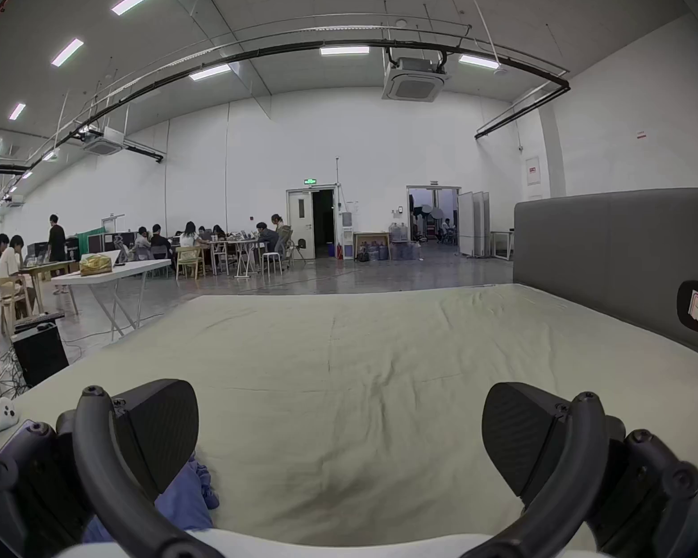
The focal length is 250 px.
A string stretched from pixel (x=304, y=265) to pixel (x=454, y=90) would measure 24.2 feet.
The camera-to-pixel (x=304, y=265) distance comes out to 21.1 feet.
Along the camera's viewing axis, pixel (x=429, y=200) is 26.0 feet out.
